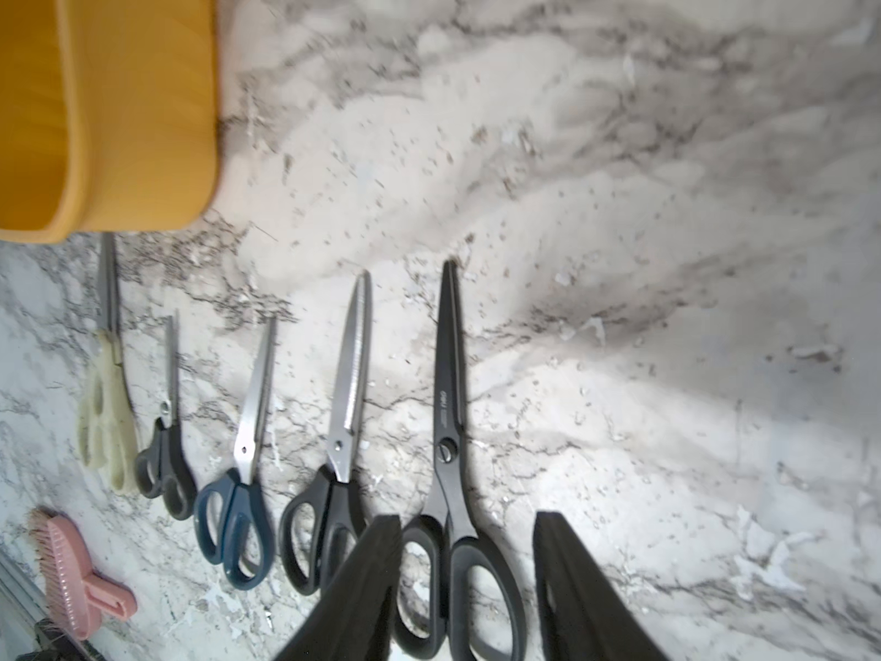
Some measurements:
> How should the TCP move vertically in its camera image, up or down, to point straight at the yellow-orange plastic storage box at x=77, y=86?
up
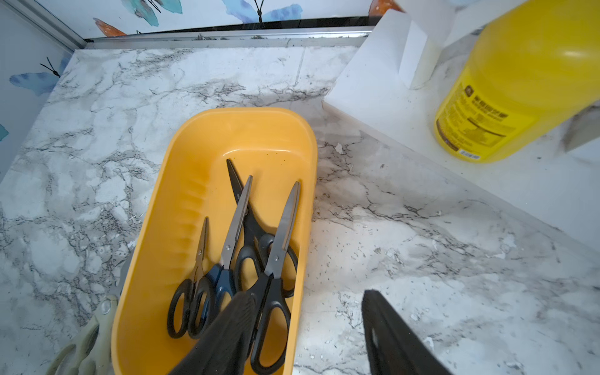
> How should the TCP move vertically in its camera image, up or down, to point straight at the yellow plastic bottle?
up
